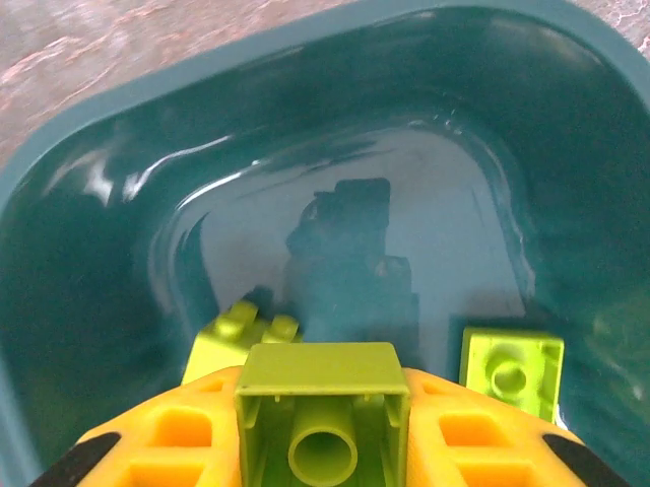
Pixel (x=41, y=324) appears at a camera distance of 108 mm.
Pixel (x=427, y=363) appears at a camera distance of 152 mm.
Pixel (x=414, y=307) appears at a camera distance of 150 mm.
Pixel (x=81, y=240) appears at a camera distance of 114 mm.
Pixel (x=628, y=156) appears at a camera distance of 89 mm.
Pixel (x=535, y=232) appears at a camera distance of 136 mm.
